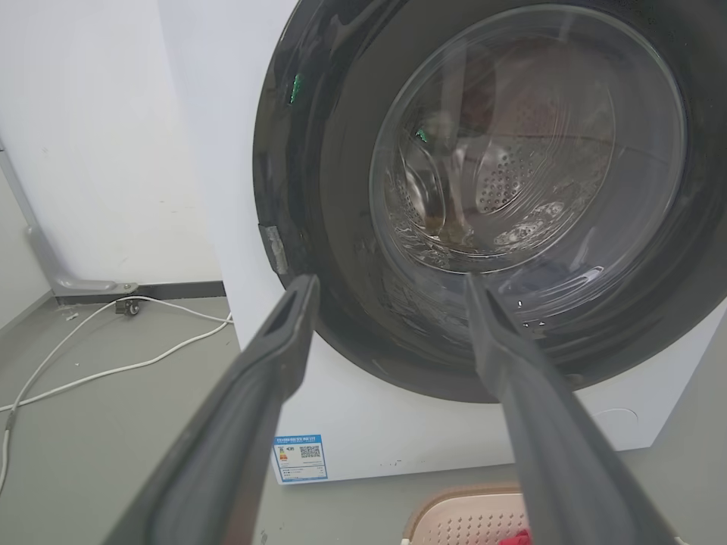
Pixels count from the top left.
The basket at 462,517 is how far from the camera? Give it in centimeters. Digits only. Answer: 44.5
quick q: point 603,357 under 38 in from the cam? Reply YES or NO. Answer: YES
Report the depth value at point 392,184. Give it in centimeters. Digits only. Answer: 37.8
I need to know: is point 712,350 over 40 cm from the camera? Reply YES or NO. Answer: YES
